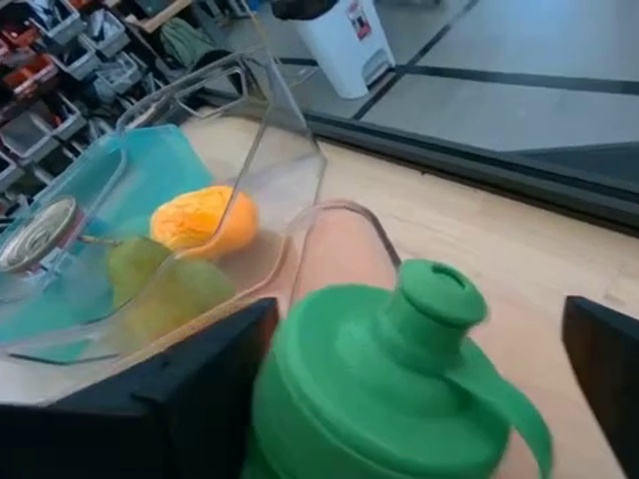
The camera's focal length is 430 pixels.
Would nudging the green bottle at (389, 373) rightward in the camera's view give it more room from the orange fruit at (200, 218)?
yes
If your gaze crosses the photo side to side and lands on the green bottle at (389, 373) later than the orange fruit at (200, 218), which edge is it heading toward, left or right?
right
